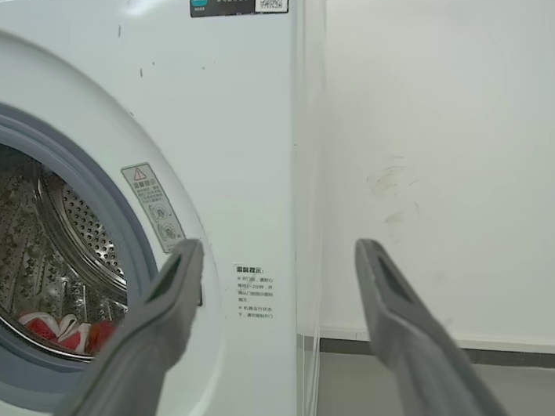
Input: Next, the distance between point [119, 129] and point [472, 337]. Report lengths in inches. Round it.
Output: approximately 37 inches
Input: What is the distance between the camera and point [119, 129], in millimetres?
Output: approximately 314 millimetres
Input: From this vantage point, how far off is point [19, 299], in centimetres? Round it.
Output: approximately 57 centimetres
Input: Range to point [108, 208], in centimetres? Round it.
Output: approximately 34 centimetres
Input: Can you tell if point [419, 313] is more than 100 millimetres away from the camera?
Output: no
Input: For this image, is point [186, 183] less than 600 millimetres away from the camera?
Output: yes
